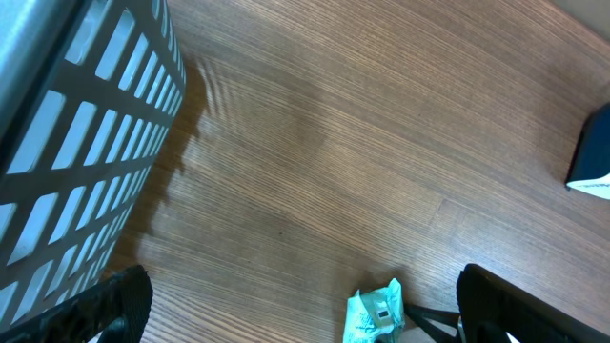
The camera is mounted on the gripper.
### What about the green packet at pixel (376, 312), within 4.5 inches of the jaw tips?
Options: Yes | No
No

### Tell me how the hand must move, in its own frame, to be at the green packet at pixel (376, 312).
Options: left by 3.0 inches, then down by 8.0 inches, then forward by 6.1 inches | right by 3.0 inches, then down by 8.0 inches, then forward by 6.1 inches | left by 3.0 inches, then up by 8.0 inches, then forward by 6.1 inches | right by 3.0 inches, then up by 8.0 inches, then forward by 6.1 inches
right by 3.0 inches, then down by 8.0 inches, then forward by 6.1 inches

